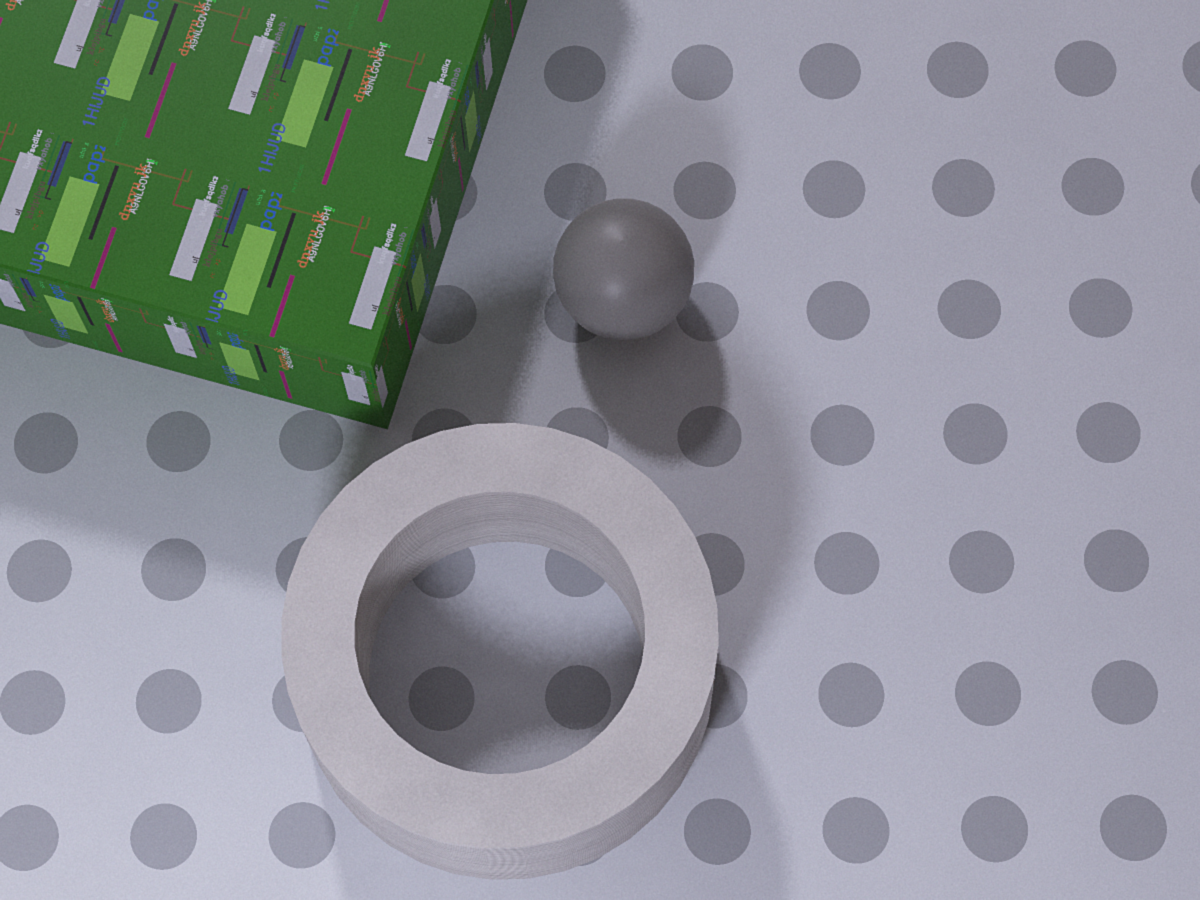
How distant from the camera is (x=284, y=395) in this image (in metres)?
0.84

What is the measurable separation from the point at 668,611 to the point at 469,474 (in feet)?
0.21

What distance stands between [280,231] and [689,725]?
17.4cm

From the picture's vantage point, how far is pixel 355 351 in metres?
0.79

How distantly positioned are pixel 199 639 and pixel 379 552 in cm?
7.3

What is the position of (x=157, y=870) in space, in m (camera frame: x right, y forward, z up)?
(-0.120, 0.804, -0.114)

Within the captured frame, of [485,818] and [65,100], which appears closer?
[485,818]

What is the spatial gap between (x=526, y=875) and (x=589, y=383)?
0.468 ft

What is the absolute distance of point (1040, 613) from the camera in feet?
2.70

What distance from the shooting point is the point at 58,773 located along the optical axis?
81.3cm

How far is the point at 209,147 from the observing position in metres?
0.81

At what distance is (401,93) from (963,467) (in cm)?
18.9

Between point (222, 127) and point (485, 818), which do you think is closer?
point (485, 818)

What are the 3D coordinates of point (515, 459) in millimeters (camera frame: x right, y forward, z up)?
(-22, 789, -3)

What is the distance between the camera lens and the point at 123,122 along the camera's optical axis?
0.81 meters

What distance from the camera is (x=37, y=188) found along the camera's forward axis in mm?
807

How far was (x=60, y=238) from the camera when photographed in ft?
2.63

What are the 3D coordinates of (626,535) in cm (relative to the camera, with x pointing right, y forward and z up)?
(0.7, 78.2, -2.3)

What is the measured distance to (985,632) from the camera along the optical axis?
2.699ft

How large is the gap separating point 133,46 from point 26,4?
1.30 inches
